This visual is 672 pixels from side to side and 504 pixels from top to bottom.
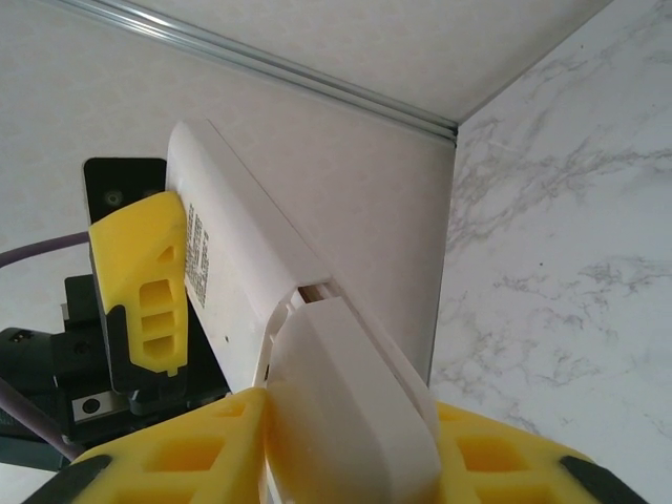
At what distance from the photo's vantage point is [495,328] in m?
0.552

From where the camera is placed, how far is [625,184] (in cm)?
41.4

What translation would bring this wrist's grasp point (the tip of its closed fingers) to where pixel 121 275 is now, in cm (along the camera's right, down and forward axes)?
(-6.6, -3.0, 3.2)

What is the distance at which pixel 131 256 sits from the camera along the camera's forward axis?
0.126 m

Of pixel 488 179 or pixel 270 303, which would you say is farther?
pixel 488 179

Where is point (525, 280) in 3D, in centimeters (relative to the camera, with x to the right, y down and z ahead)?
(23.8, 3.2, 51.7)

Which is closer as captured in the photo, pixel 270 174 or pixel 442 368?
pixel 442 368

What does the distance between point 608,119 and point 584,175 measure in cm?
6.4

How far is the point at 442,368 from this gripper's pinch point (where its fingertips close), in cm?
59.3

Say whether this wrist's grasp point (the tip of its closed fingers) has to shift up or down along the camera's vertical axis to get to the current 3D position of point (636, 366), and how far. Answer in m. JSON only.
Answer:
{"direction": "down", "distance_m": 0.062}

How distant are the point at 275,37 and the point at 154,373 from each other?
0.684 m

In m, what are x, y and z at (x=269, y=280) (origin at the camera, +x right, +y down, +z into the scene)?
(-0.014, 0.005, 0.084)

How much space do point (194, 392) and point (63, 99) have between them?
67.5cm

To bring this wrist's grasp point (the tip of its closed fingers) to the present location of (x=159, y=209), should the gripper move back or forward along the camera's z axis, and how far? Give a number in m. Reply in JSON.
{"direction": "forward", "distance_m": 0.036}

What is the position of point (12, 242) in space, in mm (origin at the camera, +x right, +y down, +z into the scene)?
(-465, -19, 587)

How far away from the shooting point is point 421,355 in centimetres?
76.0

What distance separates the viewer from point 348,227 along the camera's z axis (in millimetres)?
761

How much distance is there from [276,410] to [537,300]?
1.570 feet

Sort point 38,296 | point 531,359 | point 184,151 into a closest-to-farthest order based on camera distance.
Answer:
point 184,151, point 531,359, point 38,296

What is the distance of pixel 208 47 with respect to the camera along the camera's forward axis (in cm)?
71.3

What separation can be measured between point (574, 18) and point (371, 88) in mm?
345

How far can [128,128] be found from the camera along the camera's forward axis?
0.665 metres

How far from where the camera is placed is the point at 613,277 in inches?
15.81

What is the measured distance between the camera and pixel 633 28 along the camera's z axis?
0.451 meters

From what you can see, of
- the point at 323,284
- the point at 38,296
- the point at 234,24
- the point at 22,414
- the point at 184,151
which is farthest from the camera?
the point at 234,24

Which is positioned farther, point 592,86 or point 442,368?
point 442,368
